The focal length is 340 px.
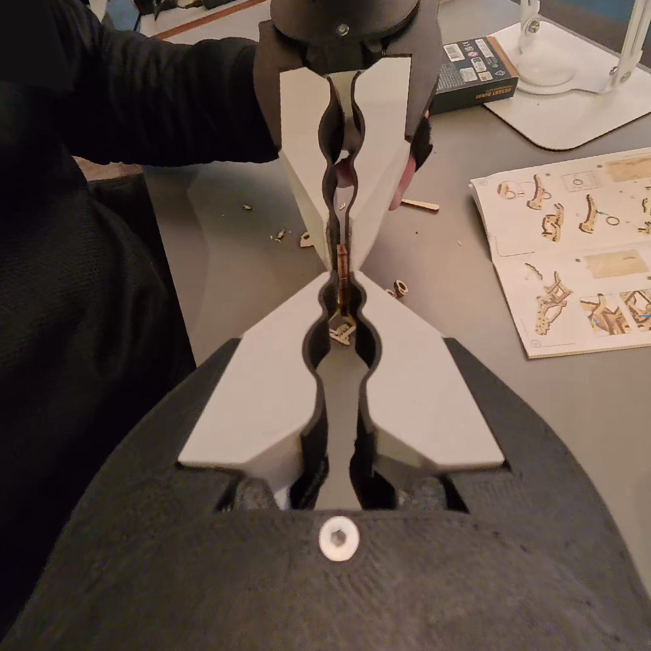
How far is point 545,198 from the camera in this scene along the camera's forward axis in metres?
0.28

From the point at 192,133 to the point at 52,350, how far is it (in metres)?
0.22

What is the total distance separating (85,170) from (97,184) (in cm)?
11.3

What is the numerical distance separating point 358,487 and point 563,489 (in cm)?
18.5

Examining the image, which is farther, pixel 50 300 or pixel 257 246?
pixel 257 246

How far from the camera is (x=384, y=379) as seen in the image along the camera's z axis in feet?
0.27

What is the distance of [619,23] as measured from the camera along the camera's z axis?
38.6 centimetres

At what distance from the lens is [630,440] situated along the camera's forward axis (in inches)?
8.16

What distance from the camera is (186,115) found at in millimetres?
300

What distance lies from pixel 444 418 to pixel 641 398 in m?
0.24

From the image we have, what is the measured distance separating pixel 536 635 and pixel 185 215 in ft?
1.32

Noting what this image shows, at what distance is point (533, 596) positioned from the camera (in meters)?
0.04

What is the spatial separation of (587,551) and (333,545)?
0.128ft

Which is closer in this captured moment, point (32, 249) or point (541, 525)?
point (541, 525)

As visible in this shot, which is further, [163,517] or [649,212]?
[649,212]

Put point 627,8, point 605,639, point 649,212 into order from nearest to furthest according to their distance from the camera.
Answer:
1. point 605,639
2. point 649,212
3. point 627,8

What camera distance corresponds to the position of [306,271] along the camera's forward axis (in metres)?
0.31

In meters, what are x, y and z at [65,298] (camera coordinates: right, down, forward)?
(-0.156, -0.017, 0.212)

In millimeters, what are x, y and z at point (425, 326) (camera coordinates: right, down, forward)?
(30, 0, 98)

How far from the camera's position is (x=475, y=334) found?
25.4cm

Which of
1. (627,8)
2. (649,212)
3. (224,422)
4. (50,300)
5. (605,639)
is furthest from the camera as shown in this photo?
(627,8)

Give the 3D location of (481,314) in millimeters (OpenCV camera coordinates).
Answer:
(125, -10, 260)

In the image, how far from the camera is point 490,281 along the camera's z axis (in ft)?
0.89
